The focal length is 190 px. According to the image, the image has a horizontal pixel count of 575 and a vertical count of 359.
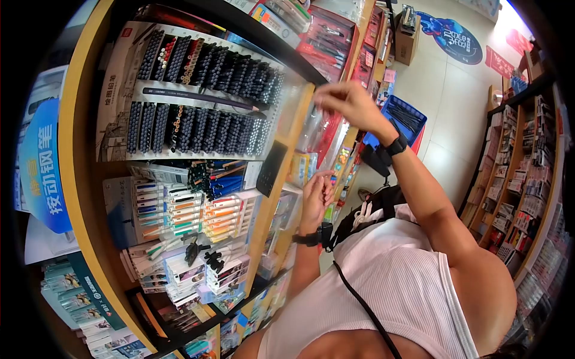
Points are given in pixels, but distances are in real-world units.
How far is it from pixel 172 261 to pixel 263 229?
318mm

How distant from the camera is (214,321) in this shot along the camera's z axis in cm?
59.7

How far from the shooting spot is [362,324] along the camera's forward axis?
0.494ft

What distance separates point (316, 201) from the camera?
43.3 cm

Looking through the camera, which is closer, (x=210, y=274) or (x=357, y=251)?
(x=357, y=251)

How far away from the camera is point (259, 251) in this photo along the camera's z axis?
60.7 centimetres

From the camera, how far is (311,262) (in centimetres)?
45.9

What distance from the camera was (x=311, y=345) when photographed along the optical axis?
0.16 meters

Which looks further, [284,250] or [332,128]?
[284,250]

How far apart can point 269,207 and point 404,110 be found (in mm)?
867

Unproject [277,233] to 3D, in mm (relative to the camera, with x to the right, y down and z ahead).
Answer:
(-87, 191, 787)

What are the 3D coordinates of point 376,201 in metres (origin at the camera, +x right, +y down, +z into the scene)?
(0.260, 0.038, 0.562)

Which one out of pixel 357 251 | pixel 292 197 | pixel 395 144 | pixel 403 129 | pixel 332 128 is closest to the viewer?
pixel 395 144

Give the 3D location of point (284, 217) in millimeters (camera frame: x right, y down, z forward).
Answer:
(-48, 108, 721)

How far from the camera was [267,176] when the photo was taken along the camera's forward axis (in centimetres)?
51.2

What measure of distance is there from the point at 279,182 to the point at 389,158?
0.31 m

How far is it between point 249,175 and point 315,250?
0.27 m

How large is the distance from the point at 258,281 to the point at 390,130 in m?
0.90

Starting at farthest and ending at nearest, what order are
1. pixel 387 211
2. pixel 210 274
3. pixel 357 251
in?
pixel 210 274, pixel 387 211, pixel 357 251

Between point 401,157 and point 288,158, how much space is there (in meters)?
0.30

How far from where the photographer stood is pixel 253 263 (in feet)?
2.05

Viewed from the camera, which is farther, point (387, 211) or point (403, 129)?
point (403, 129)

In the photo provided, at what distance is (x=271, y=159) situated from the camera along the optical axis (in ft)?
1.65
